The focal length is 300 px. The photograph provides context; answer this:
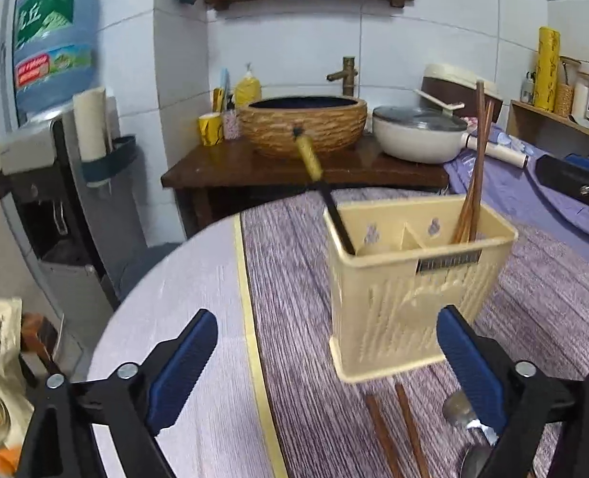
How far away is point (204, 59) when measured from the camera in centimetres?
93.5

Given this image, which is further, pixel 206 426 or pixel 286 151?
pixel 286 151

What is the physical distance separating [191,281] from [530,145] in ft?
3.13

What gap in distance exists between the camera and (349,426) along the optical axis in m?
0.22

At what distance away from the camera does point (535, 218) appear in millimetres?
568

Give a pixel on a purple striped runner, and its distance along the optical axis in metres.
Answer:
(295, 336), 0.306 metres

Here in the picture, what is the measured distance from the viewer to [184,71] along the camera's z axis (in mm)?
813

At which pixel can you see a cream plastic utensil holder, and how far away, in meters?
(417, 284), 0.184 meters

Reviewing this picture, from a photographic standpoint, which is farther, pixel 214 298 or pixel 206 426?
pixel 214 298

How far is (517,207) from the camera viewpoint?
602 mm

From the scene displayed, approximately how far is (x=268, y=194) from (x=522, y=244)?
72.5cm

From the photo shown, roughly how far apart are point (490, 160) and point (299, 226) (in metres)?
0.57

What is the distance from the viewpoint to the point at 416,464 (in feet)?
0.57

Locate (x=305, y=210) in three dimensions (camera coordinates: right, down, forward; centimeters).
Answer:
(1.9, -5.1, 52.4)

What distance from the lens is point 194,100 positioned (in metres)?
0.92

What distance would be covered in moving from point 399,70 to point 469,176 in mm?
549

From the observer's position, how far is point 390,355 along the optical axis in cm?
23.8

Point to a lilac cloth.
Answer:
(560, 207)

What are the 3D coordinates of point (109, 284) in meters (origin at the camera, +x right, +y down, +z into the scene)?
(-0.559, 0.139, 0.750)

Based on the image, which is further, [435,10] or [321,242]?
[435,10]
